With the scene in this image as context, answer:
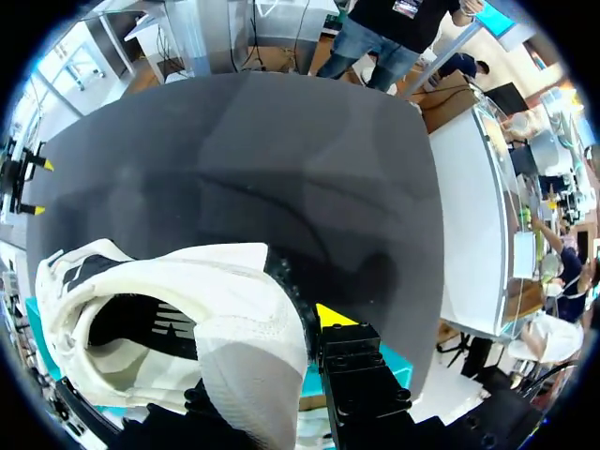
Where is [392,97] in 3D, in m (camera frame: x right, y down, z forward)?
(0.282, -0.396, 0.450)

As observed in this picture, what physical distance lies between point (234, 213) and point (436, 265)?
1.644ft

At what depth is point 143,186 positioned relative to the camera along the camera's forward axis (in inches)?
12.81

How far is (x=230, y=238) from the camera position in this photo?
350 millimetres

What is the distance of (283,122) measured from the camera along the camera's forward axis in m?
0.386

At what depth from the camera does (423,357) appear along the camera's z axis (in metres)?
0.398

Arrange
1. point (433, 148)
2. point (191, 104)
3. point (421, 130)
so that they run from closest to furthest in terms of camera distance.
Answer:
point (191, 104)
point (421, 130)
point (433, 148)

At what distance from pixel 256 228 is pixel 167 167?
23.9cm

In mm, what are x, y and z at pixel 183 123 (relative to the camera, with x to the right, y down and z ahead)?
(-263, -243, 349)

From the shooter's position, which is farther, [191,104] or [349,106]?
[349,106]

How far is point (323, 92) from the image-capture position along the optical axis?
41.1 cm

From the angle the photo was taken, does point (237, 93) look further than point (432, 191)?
No

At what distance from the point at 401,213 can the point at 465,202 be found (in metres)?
0.698

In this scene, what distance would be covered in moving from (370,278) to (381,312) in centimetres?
8.7

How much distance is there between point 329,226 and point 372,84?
97.8cm

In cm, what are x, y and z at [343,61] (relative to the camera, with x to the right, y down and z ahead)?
(22.0, -81.9, 68.7)

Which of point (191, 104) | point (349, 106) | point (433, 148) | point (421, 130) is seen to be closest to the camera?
point (191, 104)

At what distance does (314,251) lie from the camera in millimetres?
373

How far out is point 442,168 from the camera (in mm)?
867

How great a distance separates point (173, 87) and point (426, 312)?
89.9cm

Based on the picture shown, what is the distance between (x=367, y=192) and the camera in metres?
0.403

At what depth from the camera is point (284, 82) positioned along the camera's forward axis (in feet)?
1.301

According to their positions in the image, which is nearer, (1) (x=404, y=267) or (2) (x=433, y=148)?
(1) (x=404, y=267)
